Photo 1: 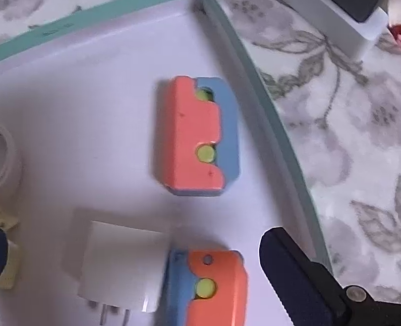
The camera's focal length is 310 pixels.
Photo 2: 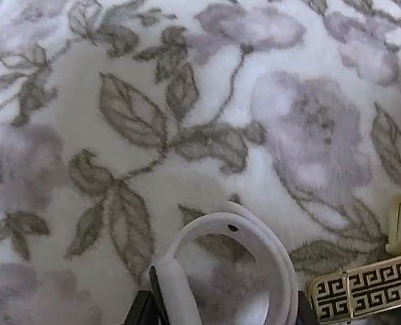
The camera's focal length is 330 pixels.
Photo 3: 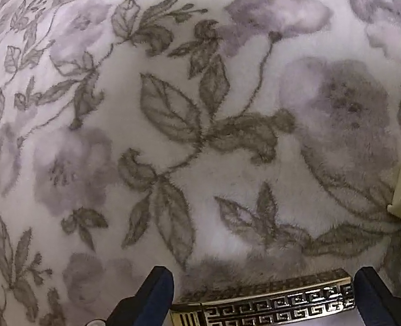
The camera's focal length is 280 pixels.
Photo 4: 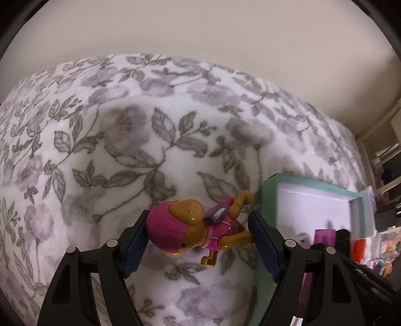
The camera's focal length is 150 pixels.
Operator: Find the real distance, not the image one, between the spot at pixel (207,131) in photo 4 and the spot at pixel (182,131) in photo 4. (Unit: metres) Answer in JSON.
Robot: {"answer_m": 0.028}
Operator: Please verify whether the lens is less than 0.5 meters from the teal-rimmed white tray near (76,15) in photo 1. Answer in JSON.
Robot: {"answer": true}
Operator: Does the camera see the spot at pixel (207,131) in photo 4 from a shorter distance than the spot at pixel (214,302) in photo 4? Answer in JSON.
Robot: {"answer": false}
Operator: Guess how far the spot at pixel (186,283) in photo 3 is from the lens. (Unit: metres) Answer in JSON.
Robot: {"answer_m": 0.130}
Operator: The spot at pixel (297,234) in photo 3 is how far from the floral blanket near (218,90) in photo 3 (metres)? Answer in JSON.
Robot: {"answer_m": 0.088}
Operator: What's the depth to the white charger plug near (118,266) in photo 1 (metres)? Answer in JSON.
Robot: {"answer_m": 0.147}
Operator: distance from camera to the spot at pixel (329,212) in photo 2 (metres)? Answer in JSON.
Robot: {"answer_m": 0.144}
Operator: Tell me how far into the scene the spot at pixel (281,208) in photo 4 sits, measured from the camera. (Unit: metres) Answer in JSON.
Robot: {"answer_m": 0.151}
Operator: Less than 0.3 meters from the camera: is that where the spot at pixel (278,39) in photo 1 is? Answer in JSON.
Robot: {"answer": true}
